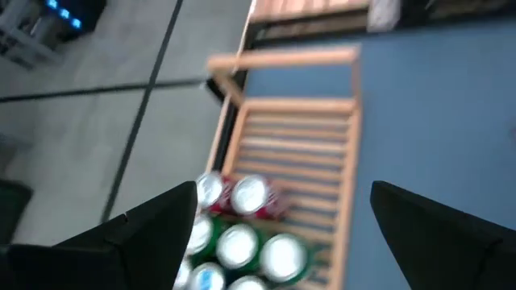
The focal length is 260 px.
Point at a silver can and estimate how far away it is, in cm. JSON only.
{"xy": [205, 271], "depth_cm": 34.6}
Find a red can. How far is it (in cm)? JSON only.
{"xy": [259, 198], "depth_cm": 37.3}
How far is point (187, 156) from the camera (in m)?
1.655
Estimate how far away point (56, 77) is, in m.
2.721
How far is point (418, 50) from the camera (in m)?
0.508
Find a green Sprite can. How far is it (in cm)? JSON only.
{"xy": [287, 254], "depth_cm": 32.6}
